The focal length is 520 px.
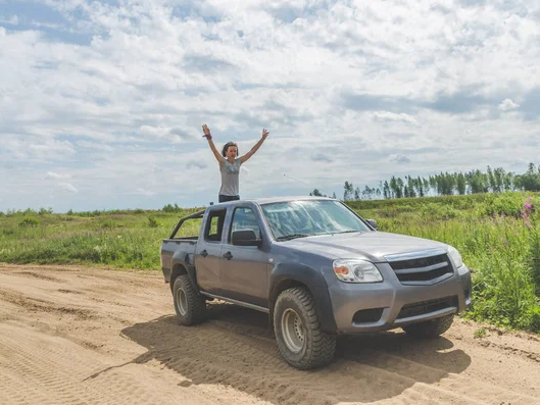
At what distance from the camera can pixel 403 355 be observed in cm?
603

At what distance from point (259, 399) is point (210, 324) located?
3.30 metres

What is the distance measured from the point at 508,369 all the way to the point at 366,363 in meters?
1.47

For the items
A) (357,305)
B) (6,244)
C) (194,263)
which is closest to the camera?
(357,305)

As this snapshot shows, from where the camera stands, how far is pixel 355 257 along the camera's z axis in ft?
17.6

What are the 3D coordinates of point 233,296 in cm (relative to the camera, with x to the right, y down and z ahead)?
(-50, 128, 704)

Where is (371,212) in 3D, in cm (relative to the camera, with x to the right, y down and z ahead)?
(819, 83, 4206)

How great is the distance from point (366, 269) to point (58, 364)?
417 cm

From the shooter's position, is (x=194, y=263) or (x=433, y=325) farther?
(x=194, y=263)

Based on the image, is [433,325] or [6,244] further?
[6,244]

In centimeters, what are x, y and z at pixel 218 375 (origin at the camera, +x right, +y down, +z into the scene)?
(-57, 193, 574)

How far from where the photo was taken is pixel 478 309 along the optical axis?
25.4 ft

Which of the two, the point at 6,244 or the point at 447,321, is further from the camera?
the point at 6,244

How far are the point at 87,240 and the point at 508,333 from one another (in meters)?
18.1

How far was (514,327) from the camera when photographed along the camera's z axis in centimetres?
706

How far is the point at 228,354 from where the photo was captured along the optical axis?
6.54 metres

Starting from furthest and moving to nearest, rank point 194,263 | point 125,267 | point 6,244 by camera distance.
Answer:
1. point 6,244
2. point 125,267
3. point 194,263

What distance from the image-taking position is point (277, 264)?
5.97m

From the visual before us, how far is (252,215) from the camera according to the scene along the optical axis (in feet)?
22.8

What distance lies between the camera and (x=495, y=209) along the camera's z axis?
86.9ft

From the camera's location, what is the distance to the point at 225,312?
889 cm

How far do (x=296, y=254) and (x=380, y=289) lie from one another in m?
1.03

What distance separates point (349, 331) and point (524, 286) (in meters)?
4.02
